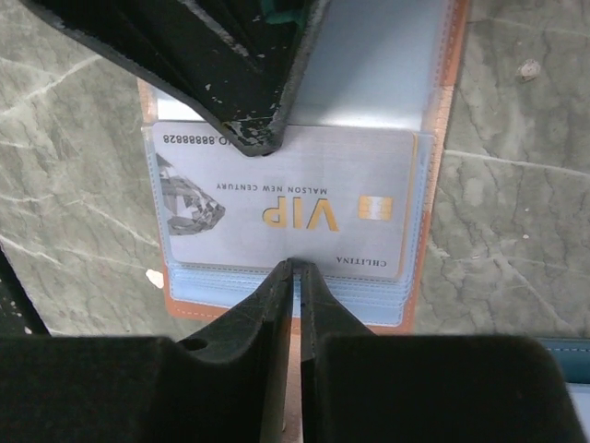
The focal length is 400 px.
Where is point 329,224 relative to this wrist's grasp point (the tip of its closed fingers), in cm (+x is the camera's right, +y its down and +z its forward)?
(1.2, -1.7, -0.3)

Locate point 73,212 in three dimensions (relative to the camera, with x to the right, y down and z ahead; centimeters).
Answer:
(-9.4, -0.4, 17.2)

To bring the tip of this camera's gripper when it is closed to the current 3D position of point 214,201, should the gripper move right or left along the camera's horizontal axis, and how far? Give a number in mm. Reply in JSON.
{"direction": "left", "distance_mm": 31}

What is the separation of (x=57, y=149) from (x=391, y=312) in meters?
0.147

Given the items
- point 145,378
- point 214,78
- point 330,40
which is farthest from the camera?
point 330,40

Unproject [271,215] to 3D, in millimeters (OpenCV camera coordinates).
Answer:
(-9, -2, 149)

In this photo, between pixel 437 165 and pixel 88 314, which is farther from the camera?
pixel 88 314

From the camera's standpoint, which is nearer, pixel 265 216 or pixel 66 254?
pixel 265 216

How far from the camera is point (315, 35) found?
87mm

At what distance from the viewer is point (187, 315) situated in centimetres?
17.9

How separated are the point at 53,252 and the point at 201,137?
0.096 meters

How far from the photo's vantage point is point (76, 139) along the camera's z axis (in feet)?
0.517

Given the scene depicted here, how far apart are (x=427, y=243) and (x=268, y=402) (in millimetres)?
92

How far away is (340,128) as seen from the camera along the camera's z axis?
0.441 feet

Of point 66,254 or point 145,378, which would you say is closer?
point 145,378

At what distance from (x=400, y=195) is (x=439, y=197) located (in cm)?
1.4

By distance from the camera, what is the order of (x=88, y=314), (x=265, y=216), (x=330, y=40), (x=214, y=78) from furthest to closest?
(x=88, y=314), (x=265, y=216), (x=330, y=40), (x=214, y=78)

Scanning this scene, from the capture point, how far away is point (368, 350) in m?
0.032

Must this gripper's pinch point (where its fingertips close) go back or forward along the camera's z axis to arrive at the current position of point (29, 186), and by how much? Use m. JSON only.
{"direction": "forward", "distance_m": 0.022}

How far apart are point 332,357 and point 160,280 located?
0.522 feet

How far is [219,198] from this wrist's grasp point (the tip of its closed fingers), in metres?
0.039

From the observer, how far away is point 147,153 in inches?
6.01

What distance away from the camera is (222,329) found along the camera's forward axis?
83mm

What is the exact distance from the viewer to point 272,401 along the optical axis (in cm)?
8.1

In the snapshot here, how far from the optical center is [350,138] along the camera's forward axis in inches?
5.31

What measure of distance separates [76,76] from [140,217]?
57mm

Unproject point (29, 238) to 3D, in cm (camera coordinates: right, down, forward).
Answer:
(-11.9, 0.8, 18.3)
